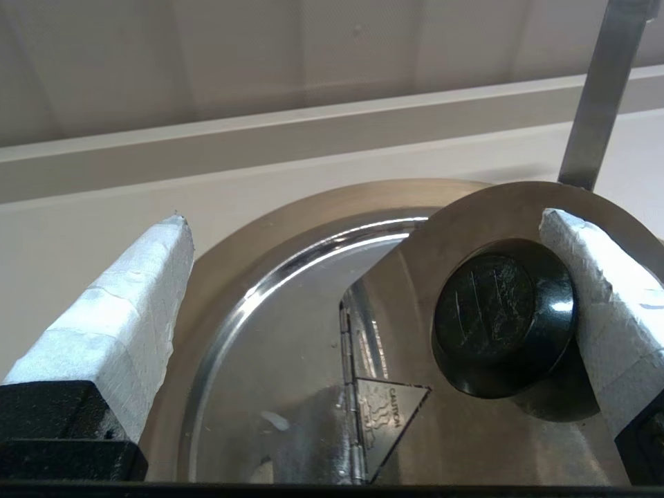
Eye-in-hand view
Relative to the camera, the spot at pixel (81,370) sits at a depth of 6.9 centimeters.
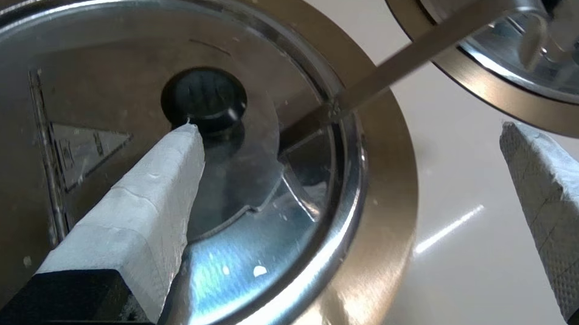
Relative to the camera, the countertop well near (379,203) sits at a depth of 22.3 centimeters.
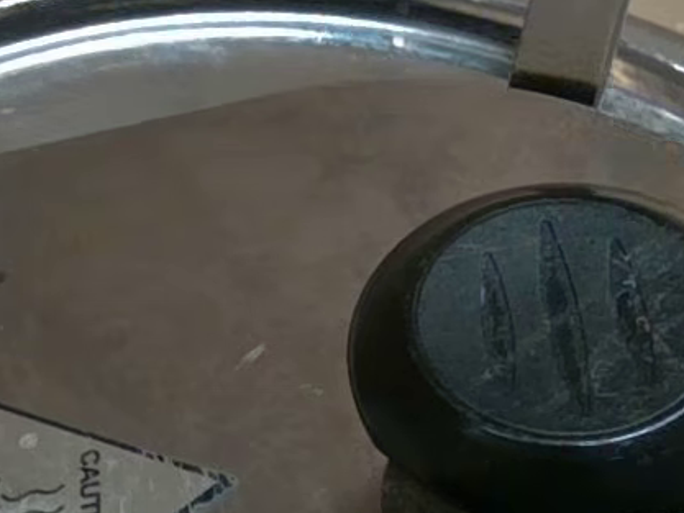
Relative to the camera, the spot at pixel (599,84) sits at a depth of 19.1 centimeters.
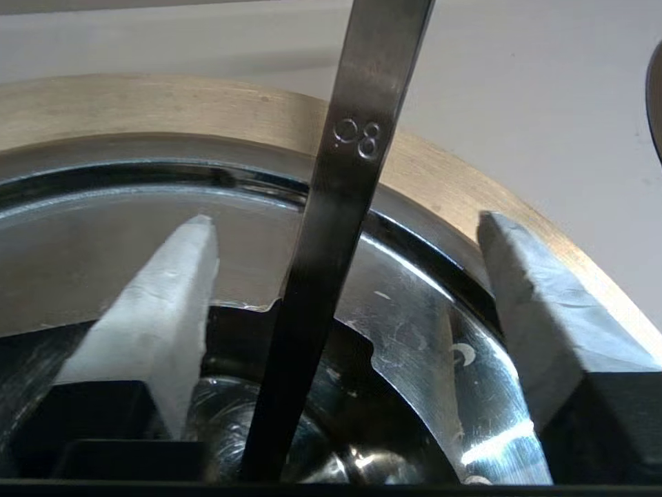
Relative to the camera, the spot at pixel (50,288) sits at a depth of 11.8 centimeters.
